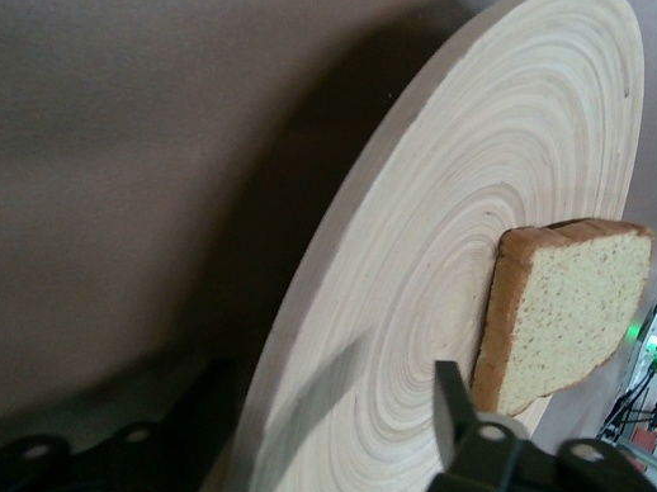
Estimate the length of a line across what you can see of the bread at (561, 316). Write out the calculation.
Actual size ≈ 10.9 cm
Edges: (545, 396), (581, 220)
Size in pixels = sqrt((581 - 545)^2 + (396 - 220)^2) = 180 px
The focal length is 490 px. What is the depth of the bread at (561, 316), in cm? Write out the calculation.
Distance from the camera = focal length * actual size / size in pixels = 490 * 10.9 / 180 = 29.7 cm
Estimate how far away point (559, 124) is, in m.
0.24
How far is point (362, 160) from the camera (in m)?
0.11
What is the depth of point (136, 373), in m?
0.13
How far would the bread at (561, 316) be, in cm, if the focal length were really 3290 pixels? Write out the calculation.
Distance from the camera = focal length * actual size / size in pixels = 3290 * 10.9 / 180 = 199.2 cm
